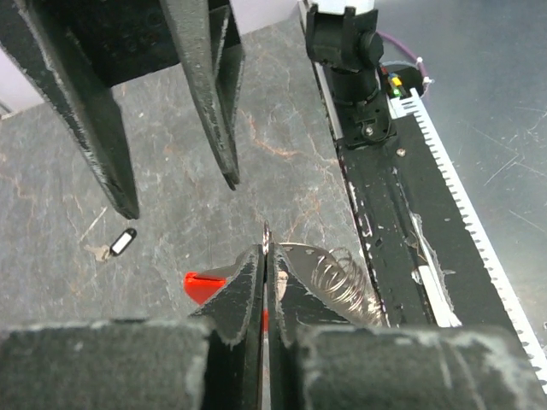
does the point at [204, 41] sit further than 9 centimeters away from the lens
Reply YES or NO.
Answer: YES
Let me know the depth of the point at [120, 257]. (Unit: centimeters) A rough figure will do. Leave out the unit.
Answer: 52
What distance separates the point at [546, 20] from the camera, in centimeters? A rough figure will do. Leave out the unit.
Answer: 54
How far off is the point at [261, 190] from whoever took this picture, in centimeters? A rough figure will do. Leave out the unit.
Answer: 52
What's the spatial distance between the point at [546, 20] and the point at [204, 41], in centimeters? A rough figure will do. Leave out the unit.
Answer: 62
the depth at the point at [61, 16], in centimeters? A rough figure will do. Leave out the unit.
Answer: 15
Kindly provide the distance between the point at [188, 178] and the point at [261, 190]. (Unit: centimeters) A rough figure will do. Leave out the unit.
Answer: 13
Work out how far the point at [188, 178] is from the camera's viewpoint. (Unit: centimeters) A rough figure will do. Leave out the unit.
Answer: 57
